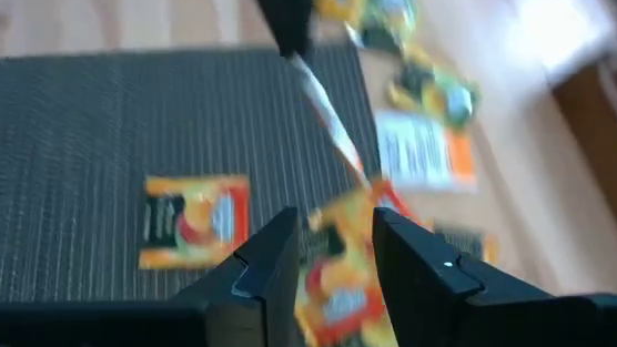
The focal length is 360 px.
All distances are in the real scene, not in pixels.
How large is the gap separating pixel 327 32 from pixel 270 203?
176mm

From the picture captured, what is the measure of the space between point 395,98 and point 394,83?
0.051 feet

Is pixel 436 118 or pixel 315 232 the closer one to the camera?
pixel 315 232

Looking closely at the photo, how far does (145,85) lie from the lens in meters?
0.30

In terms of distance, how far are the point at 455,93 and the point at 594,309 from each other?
1.089 feet

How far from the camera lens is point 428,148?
31.4 cm

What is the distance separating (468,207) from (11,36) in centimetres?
41.4

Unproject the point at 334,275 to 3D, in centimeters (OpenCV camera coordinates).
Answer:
(1.9, 7.4, 26.3)

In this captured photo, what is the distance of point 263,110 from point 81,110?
0.15m

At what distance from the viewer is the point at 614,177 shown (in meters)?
0.31

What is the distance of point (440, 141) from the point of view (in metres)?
0.32

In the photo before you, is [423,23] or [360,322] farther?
[423,23]

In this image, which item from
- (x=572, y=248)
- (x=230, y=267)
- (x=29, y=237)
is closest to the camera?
(x=230, y=267)

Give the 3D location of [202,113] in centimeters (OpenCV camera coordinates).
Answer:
(-8.8, -5.0, 30.0)

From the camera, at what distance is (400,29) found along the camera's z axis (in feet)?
1.16

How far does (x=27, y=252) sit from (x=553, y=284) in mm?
395

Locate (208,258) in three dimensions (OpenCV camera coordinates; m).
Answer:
(-0.072, 0.061, 0.261)

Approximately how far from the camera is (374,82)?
33.0 centimetres

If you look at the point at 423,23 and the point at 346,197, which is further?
the point at 423,23

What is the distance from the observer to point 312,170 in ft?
0.97

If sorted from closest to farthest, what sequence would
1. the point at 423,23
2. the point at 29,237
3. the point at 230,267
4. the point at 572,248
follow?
the point at 230,267, the point at 29,237, the point at 572,248, the point at 423,23

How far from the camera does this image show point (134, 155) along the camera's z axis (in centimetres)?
28.1

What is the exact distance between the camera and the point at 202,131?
294 millimetres
